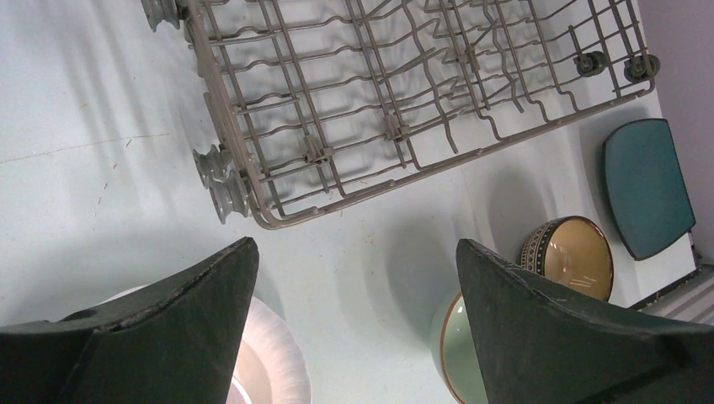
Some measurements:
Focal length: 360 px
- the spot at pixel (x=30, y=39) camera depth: 0.247 m
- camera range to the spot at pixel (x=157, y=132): 0.274 m
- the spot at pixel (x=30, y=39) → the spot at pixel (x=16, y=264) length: 0.153 m
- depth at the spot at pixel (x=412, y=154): 0.364 m
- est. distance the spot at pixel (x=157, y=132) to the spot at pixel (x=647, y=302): 0.654 m
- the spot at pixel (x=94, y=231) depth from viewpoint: 0.252 m
